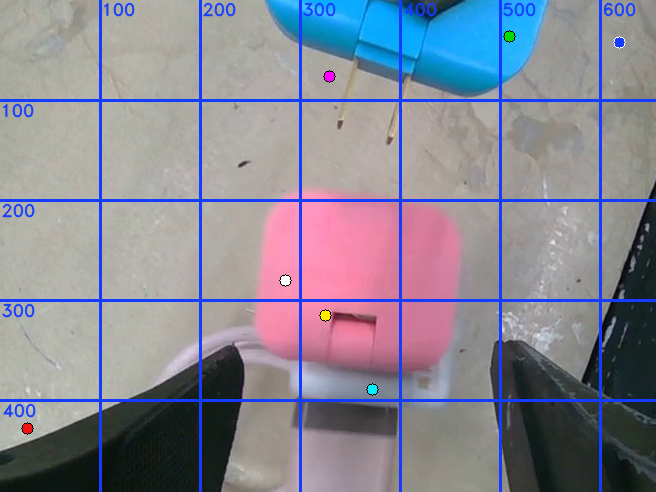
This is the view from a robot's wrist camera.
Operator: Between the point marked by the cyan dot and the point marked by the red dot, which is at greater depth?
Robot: The point marked by the red dot
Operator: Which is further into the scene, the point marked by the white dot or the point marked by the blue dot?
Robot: The point marked by the blue dot
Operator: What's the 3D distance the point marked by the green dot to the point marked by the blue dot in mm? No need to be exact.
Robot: 277 mm
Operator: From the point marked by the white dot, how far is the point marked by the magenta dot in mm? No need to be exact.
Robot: 207 mm
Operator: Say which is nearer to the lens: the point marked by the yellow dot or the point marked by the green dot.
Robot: The point marked by the green dot
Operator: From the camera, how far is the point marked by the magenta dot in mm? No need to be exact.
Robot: 332 mm
